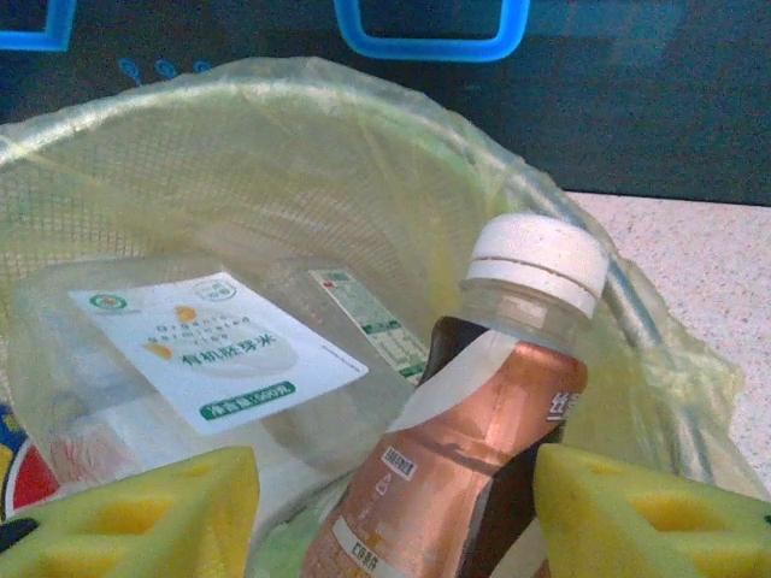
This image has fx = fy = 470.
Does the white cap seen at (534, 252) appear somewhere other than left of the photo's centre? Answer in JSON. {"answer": "yes"}
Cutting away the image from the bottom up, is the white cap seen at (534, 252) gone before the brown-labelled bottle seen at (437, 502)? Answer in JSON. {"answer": "no"}
